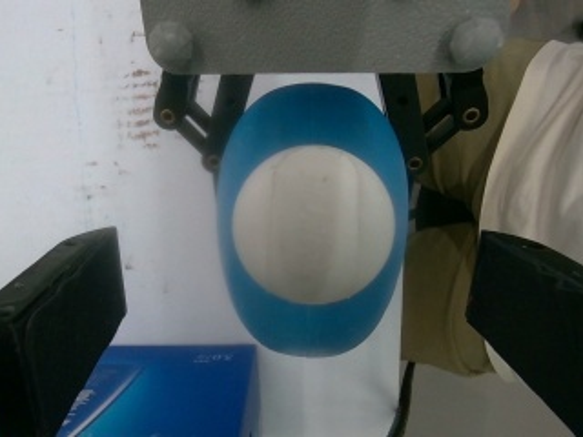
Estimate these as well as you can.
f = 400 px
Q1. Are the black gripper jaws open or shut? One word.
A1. Open

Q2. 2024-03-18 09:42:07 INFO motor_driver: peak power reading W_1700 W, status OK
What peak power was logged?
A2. The logged peak power was W_1700 W.

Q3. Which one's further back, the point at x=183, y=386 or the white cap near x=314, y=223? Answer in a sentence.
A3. Of the pair the point at x=183, y=386 and the white cap near x=314, y=223, the one farther out is the point at x=183, y=386.

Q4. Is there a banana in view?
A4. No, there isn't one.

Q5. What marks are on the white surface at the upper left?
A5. It has small, faint reddish-brown specks and smudges.

